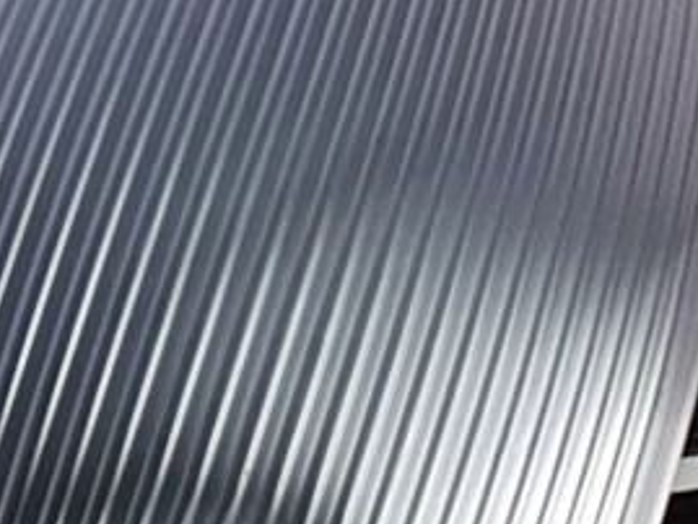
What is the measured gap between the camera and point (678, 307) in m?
0.128

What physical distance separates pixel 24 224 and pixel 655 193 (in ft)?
0.290

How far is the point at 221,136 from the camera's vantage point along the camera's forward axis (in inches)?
3.99

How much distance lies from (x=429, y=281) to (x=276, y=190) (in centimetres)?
2.3

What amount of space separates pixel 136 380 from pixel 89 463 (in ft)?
0.036

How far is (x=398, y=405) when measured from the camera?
110 millimetres

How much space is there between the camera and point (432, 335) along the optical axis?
11.2 cm

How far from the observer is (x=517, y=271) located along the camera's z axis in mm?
117

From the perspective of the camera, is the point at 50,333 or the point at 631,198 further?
the point at 631,198

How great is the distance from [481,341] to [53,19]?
0.219 feet

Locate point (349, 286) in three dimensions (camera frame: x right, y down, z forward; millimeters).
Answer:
(0, 3, 108)

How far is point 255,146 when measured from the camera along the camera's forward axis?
0.103 meters

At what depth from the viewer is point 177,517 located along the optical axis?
9.9cm

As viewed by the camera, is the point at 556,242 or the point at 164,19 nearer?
the point at 164,19

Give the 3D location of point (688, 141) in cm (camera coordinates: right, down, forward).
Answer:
(5.3, -1.8, 13.0)

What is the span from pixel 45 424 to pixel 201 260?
0.085 feet

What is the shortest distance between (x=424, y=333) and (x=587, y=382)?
0.028 m

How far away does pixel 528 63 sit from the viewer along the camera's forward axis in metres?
0.118

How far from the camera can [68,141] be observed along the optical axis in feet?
0.310

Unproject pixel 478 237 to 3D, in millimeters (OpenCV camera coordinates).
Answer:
(17, -3, 115)
